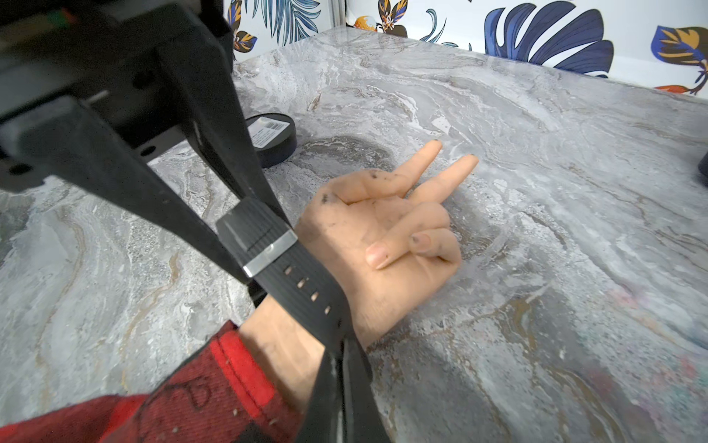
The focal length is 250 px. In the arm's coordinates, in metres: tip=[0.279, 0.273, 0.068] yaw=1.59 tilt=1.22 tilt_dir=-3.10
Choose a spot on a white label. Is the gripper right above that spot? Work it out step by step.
White label: at (271, 137)
Going straight down, the gripper lands at: (352, 393)
Error right in the picture ~ -0.085 m
Error up in the picture ~ 0.220 m
Picture right, in the arm's axes = (cos(yaw), sin(yaw)) = (cos(1.59), sin(1.59)) = (-0.019, 1.000)
Picture up, in the arm's axes = (-sin(yaw), cos(yaw)) = (-1.000, -0.019)
Move = error right * picture right + error up * picture up = -0.085 * (-0.019, 1.000) + 0.220 * (-1.000, -0.019) = (-0.218, -0.089) m
Target = tip + move = (0.279, 0.273) + (-0.218, -0.089) = (0.061, 0.184) m
Distance to move = sqrt((-0.218)**2 + (-0.089)**2) = 0.235 m
Lined up (within 0.02 m)? 0.235 >= 0.02, so no
